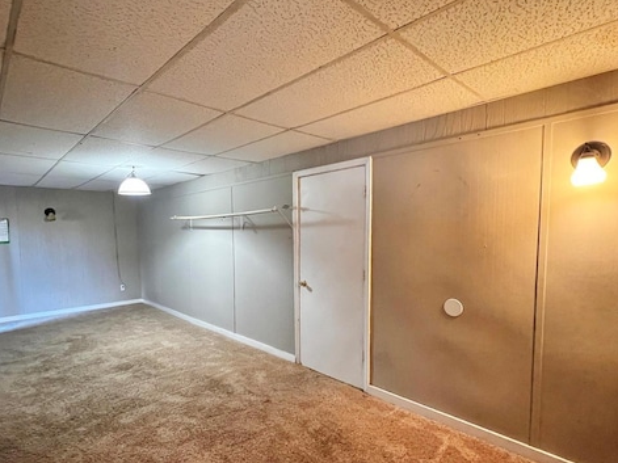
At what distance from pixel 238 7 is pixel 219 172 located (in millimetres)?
3405

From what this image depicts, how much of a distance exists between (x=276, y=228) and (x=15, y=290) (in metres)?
5.14

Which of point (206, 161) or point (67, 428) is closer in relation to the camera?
point (67, 428)

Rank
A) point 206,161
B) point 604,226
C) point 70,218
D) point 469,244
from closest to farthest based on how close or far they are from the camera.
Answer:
point 604,226, point 469,244, point 206,161, point 70,218

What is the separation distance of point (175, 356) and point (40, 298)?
149 inches

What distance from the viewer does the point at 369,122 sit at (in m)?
2.74

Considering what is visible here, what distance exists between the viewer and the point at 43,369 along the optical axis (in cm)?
315

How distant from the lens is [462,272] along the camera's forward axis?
99.5 inches

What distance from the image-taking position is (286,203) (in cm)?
372

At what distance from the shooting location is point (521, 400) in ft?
7.45

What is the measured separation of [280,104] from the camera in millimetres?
2245

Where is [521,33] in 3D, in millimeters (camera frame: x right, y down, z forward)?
(898, -849, 1622)

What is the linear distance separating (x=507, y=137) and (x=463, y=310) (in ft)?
3.99

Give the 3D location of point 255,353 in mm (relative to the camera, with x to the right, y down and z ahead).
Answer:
(-700, 1535, 3870)

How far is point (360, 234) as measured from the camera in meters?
3.08

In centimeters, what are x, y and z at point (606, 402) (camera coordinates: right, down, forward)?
(167, 99, 202)

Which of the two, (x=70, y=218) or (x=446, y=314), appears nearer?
(x=446, y=314)

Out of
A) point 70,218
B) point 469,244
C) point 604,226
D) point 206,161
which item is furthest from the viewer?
point 70,218

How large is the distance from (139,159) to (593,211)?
3907mm

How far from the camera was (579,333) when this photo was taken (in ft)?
6.93

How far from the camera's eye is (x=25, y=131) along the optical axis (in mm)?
2446

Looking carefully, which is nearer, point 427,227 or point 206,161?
point 427,227

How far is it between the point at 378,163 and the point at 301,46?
1.56 m
